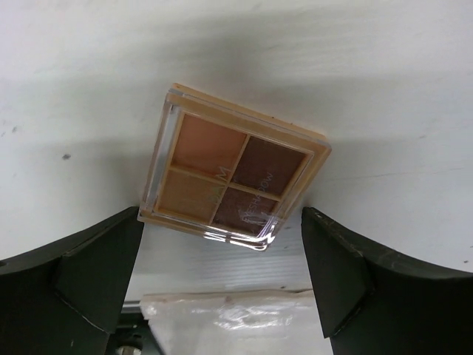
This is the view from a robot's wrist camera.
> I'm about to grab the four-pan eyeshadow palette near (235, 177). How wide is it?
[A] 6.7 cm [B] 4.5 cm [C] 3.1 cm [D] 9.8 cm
[A]
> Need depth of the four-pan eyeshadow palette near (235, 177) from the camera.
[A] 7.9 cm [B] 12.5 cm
[B]
